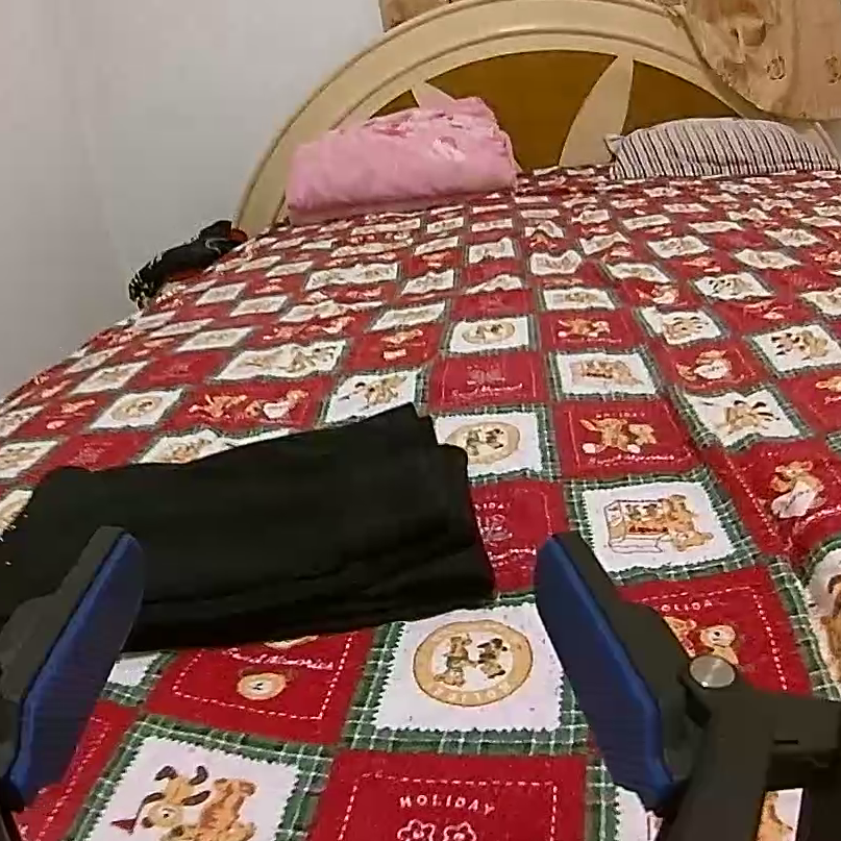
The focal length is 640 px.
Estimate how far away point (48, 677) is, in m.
0.074
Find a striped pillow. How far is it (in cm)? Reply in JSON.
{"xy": [684, 148], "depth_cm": 135.7}
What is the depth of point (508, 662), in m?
0.242
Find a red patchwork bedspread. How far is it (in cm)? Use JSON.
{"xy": [840, 421], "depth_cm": 31.1}
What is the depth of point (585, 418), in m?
0.416
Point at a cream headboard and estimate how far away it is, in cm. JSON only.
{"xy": [574, 68], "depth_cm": 160.1}
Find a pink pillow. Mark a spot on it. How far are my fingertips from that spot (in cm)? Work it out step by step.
Where the fingertips would meet: pixel (341, 540), depth: about 12.9 cm
Pink pillow: pixel (412, 157), depth: about 147.0 cm
Forward = object depth - fingertip depth = 147.0 - 12.9 = 134.1 cm
Right of the fingertips: about 17.9 cm
Down from the fingertips: about -52.8 cm
Total distance = sqrt(forward^2 + right^2 + down^2) = sqrt(134.1^2 + 17.9^2 + (-52.8)^2) = 145.2 cm
